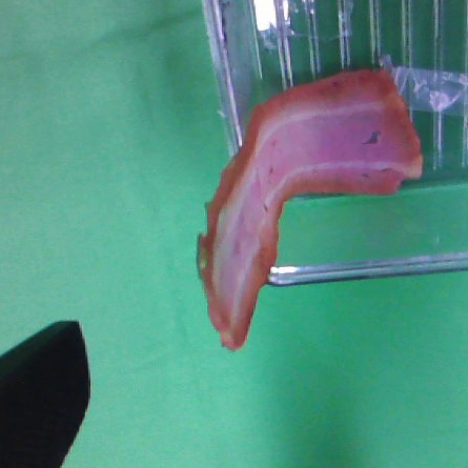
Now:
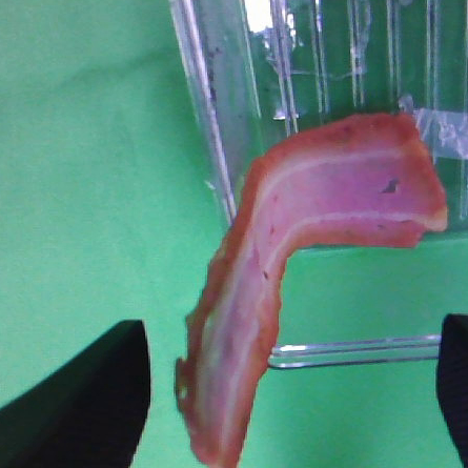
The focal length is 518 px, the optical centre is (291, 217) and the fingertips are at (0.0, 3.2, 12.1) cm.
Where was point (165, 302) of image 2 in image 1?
[173, 250]
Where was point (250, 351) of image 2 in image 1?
[253, 261]
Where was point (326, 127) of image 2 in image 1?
[318, 82]
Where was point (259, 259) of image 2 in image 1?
[260, 189]
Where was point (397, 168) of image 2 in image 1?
[378, 120]
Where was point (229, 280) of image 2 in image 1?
[238, 190]
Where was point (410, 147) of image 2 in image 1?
[389, 100]
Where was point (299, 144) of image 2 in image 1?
[294, 96]
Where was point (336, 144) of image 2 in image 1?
[325, 98]
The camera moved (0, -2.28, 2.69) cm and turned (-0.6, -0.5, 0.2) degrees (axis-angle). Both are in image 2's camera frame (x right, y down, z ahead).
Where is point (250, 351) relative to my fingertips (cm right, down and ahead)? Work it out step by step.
In image 1: (253, 261)
Lens distortion: small
Corrected for the turn = (253, 261) rotated by (0.6, 0.5, -0.2) degrees = (258, 256)
Parallax in y = 256 - 351 = -95 px
Pixels from centre = 256 - 217 = 39 px
Depth = (focal length * move down - pixels from centre * move ahead) / parallax = (518 * (-2.28) - 39 * 2.69) / (-95) = (-1181.04 - 104.91) / (-95) = -1285.95 / (-95) = 13.5 cm
Right of the camera = (x - centre x) * depth / focal length = (250 - 291) * 13.5 / 518 = -1.1 cm
Down from the camera = (y - centre y) * depth / focal length = (351 - 217) * 13.5 / 518 = 3.5 cm
Offset = (right, down, depth) - fingertips = (-1.1, 3.5, 13.5) - (0.0, 3.2, 12.1) = (-1.1, 0.3, 1.4) cm
Would closing now pinch that exact spot? maybe
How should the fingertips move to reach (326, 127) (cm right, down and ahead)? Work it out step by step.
In image 1: (318, 82)
Lens distortion: small
Corrected for the turn = (318, 82) rotated by (0.6, 0.5, -0.2) degrees = (322, 76)
Parallax in y = 76 - 127 = -51 px
Pixels from centre = 76 - 217 = -141 px
Depth = (focal length * move down - pixels from centre * move ahead) / parallax = (518 * (-2.28) - (-141) * 2.69) / (-51) = (-1181.04 - (-379.29)) / (-51) = -801.75 / (-51) = 15.7 cm
Right of the camera = (x - centre x) * depth / focal length = (326 - 291) * 15.7 / 518 = 1.1 cm
Down from the camera = (y - centre y) * depth / focal length = (127 - 217) * 15.7 / 518 = -2.7 cm
Offset = (right, down, depth) - fingertips = (1.1, -2.7, 15.7) - (0.0, 3.2, 12.1) = (1.1, -5.9, 3.6) cm
Would closing now pinch that exact spot? no
